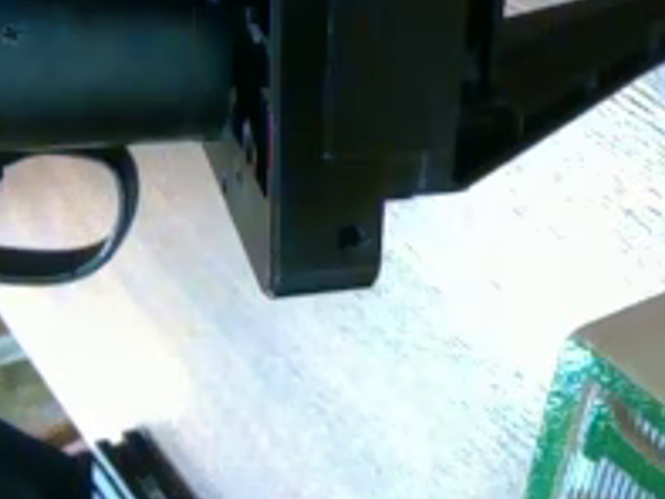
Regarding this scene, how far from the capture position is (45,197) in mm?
605

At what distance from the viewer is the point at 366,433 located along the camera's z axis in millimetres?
382

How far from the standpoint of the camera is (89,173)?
1.772 feet

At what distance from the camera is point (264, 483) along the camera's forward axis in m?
0.460

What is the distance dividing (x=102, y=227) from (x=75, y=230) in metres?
0.038

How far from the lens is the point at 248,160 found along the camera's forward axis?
147mm

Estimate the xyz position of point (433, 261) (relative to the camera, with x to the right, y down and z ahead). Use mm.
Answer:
(31, 3, 325)

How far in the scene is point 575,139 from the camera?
0.261m

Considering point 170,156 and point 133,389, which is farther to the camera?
point 133,389

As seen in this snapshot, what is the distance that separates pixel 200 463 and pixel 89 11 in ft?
1.295

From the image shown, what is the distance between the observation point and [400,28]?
0.129 meters

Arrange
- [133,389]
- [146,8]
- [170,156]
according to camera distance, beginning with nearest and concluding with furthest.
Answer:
[146,8], [170,156], [133,389]

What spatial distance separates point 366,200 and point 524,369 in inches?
6.90

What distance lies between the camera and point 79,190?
56.0 cm

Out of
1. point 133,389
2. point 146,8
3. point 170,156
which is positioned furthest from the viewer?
point 133,389

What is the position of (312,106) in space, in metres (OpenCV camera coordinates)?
(-0.002, -0.016, 0.129)

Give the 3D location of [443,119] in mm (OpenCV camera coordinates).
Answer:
(14, -16, 138)

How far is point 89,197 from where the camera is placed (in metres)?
0.548

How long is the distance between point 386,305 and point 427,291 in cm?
2.4

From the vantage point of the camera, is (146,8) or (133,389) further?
(133,389)

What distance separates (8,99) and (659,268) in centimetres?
15.5
